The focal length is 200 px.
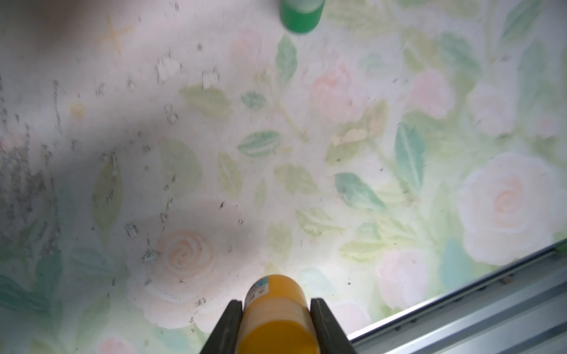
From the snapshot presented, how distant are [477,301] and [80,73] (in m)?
0.375

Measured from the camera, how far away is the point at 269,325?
0.214 ft

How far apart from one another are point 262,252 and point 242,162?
0.071 meters

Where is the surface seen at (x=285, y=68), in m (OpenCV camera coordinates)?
(0.007, -0.091, 0.160)

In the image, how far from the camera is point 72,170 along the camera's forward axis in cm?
16.1

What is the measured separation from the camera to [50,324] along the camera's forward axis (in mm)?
164

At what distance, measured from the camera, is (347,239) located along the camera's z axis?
0.165m

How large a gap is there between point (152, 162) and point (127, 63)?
0.077 m

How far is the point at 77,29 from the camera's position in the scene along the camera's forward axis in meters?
0.157

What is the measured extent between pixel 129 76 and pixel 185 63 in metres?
0.046

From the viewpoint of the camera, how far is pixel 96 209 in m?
0.162

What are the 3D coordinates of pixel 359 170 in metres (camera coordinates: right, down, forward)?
(0.068, -0.015, 0.163)

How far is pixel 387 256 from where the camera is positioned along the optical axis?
0.542 feet

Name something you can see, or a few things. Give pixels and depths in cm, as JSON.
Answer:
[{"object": "orange paint can", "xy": [276, 319], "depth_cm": 6.6}, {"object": "green-lidded can", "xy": [302, 13], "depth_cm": 14.0}]

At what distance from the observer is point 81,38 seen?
157mm
